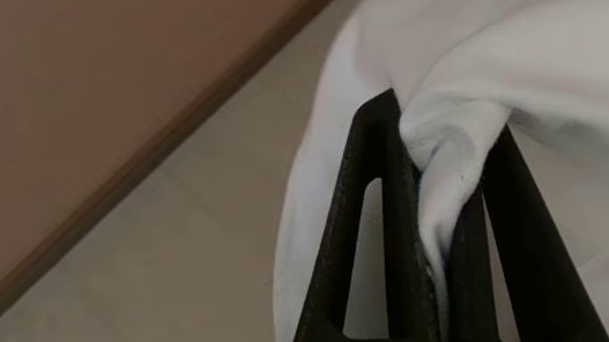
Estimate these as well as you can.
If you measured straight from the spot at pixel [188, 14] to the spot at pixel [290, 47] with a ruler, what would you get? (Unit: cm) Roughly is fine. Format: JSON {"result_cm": 20}
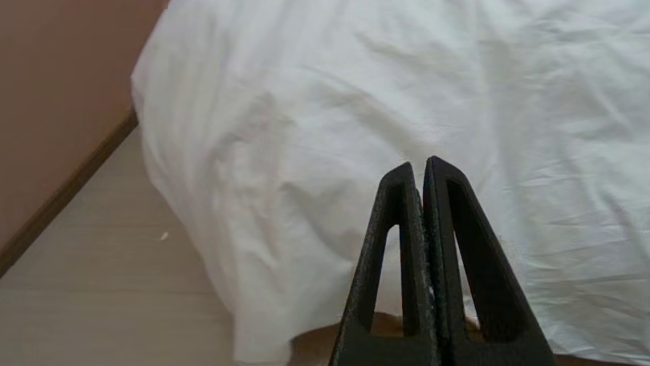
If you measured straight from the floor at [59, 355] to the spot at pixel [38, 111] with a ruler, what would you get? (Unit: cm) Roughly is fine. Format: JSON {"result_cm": 64}
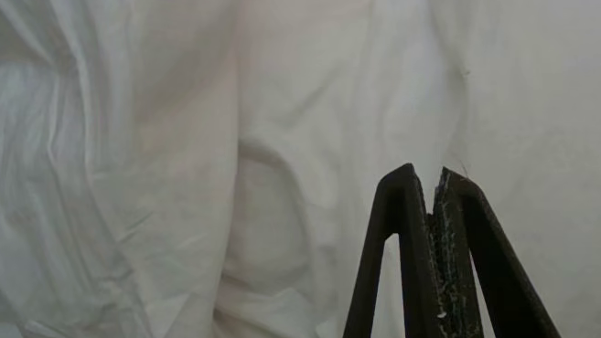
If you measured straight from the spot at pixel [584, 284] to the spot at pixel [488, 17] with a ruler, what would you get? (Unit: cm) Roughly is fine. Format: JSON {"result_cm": 17}
